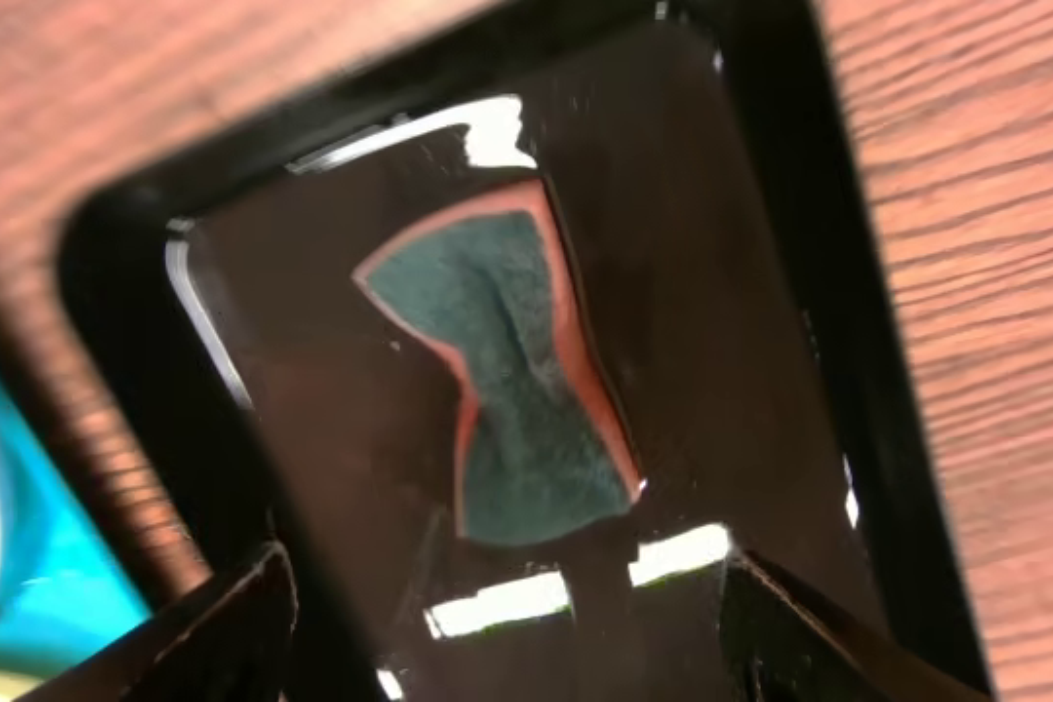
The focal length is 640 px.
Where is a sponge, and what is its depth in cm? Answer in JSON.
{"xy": [463, 279], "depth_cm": 18.3}
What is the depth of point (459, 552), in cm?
20.8
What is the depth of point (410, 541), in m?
0.21
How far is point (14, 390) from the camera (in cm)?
20.7
